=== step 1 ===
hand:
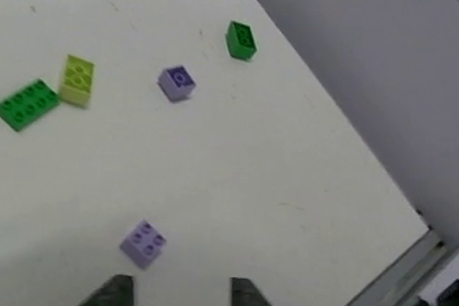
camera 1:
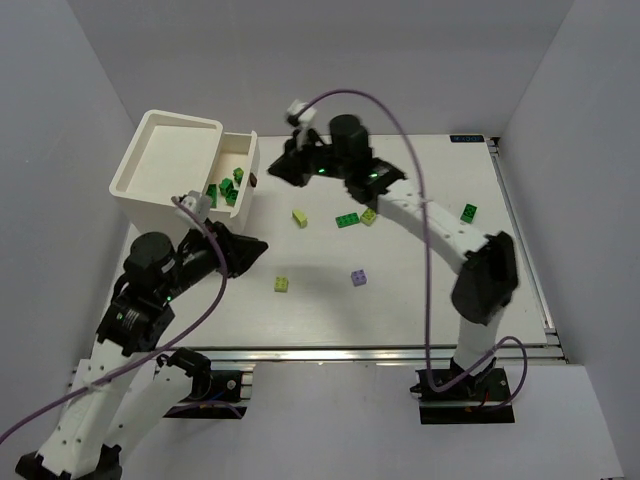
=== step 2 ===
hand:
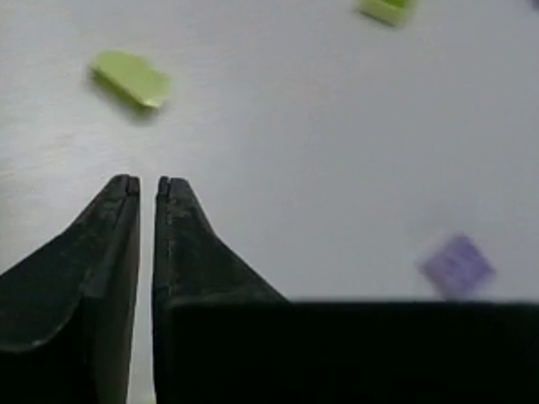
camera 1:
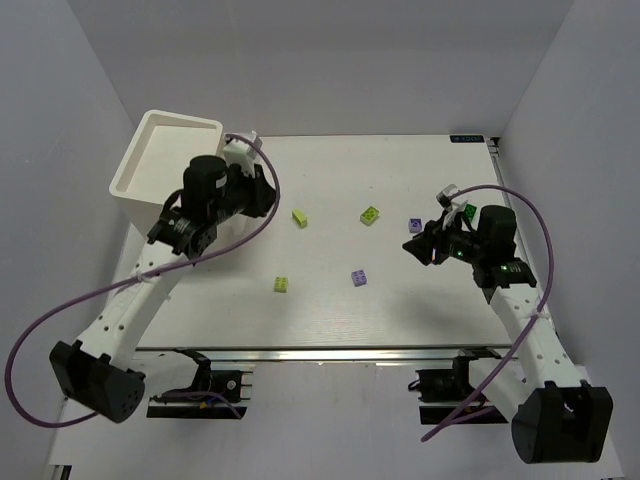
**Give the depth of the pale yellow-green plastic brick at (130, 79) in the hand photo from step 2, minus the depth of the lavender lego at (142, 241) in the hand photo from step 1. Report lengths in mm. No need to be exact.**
-90 millimeters

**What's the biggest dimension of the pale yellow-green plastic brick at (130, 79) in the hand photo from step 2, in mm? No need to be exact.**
50 millimeters

